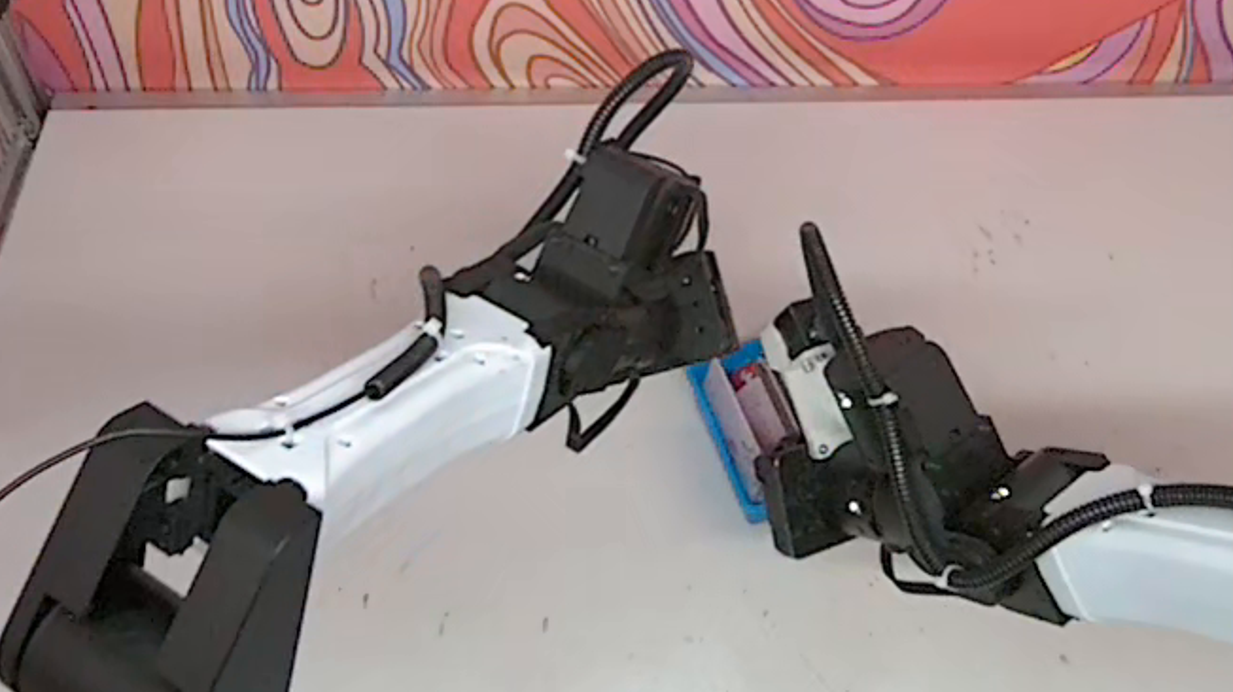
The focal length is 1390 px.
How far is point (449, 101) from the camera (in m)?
1.285
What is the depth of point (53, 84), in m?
1.266
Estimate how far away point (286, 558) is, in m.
0.494
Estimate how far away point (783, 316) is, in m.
0.848
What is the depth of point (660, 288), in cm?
83.3
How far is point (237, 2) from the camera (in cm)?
120.3
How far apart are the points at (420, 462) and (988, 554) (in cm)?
28.3
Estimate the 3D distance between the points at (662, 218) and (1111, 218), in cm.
56.8
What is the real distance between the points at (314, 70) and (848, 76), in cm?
49.0
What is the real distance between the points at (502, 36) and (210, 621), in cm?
81.3
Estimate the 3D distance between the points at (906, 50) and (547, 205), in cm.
58.6
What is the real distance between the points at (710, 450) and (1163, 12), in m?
0.601
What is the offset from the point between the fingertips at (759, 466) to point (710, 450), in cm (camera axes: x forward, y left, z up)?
5.6, 3.0, 0.1
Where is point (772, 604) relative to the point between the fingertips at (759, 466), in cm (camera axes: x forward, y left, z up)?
0.2, -0.9, -9.3
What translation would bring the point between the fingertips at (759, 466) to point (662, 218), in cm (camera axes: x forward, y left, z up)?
-18.5, 6.8, 16.4
